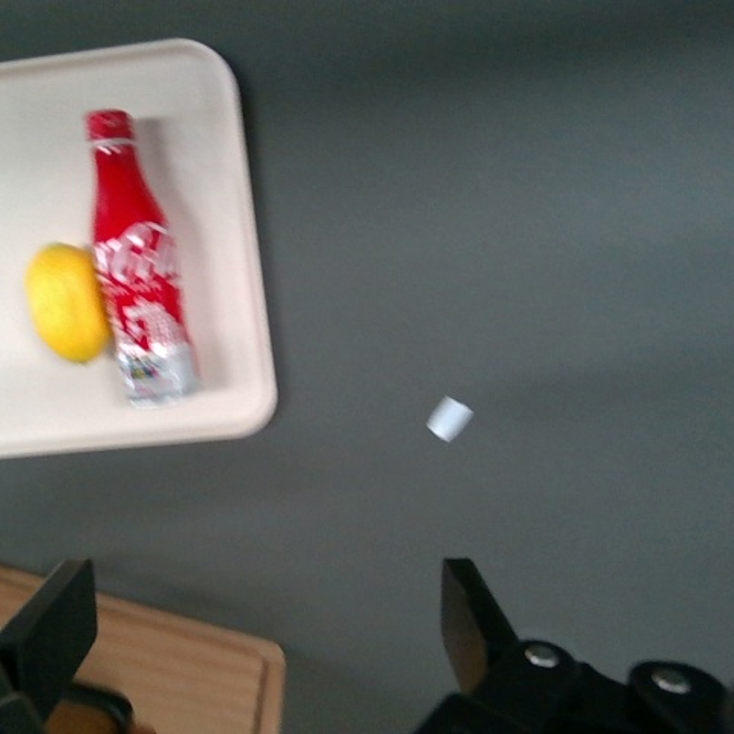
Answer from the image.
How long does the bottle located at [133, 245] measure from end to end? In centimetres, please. 18.7
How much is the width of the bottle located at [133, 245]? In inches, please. 1.9
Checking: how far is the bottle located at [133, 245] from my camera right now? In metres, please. 0.364
